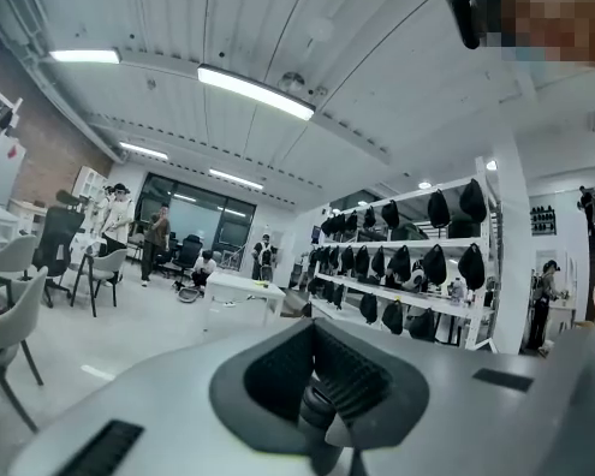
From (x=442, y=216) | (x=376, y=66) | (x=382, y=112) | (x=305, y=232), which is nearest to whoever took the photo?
(x=442, y=216)

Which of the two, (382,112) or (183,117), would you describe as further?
(183,117)

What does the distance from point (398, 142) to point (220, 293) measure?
4266 mm

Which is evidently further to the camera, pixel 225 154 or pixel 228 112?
pixel 225 154

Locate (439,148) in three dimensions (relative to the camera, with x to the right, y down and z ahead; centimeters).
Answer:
(187.5, -118.7, 184.7)

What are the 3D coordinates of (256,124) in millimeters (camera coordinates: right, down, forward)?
(-624, -1676, 2387)

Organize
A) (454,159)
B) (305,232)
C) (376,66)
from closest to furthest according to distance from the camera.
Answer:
(376,66) → (454,159) → (305,232)

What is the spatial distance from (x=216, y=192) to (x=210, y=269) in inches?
84.12

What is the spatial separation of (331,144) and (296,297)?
3.50 metres

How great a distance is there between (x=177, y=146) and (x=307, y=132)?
104.44 inches

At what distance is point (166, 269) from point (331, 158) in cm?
475.8

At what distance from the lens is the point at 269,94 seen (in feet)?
4.54

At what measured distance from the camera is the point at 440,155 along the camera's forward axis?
6.444 feet

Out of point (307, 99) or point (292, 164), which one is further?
point (292, 164)

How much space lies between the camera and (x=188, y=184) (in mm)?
4367

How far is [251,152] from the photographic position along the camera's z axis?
10.474 feet

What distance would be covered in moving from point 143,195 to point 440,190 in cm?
615.2

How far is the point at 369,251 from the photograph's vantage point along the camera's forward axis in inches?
69.79

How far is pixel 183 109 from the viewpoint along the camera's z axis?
7.235ft

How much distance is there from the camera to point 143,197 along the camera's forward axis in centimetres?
412.9

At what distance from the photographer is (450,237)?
3.647 feet

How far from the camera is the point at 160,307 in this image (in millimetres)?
2257

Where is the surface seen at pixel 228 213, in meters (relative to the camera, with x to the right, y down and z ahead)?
(-1.802, -0.638, 4.600)
